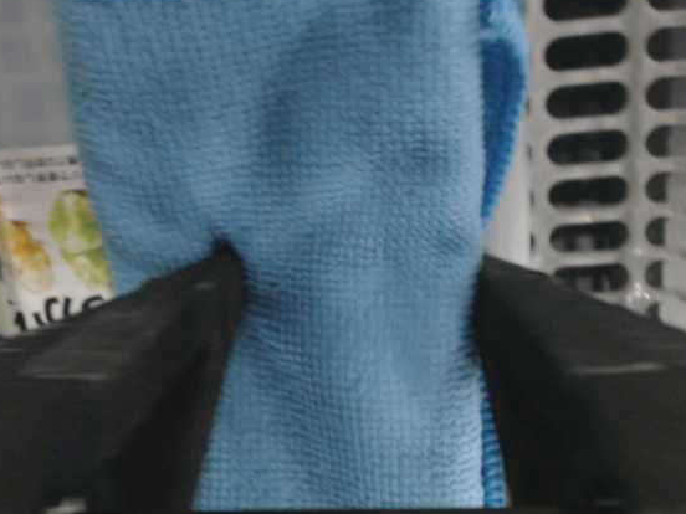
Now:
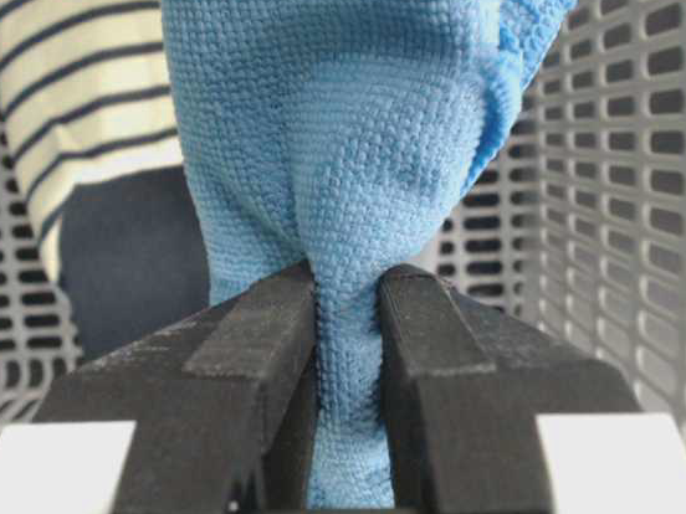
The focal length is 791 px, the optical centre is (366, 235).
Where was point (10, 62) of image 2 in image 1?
out of view
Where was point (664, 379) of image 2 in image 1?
out of view
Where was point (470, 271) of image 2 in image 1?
[549, 249]
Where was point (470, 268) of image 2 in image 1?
[549, 244]
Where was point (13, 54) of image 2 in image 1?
out of view
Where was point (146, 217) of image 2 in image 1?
out of view
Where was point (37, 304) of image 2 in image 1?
out of view
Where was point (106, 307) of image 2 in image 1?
out of view
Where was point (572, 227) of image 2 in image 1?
out of view
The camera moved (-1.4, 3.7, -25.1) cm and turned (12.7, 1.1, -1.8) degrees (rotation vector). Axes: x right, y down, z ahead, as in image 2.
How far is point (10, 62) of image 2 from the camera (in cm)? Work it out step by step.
Same point in image 1: out of view, so can't triangulate
Depth ≈ 34.7 cm
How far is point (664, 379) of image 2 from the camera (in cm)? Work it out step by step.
Same point in image 1: out of view, so can't triangulate
Depth ≈ 32.1 cm
